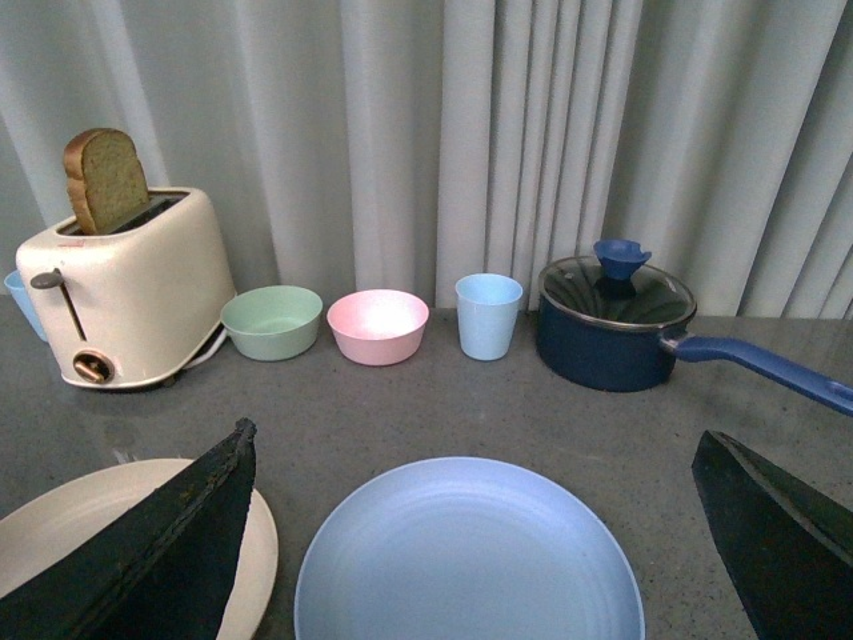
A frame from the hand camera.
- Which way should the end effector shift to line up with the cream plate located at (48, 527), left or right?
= left
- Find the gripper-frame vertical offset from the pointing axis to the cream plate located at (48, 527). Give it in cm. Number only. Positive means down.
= 25.5
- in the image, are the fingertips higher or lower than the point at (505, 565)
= higher
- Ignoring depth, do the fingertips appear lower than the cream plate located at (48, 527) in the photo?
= no
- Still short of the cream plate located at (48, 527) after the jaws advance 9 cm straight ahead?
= yes
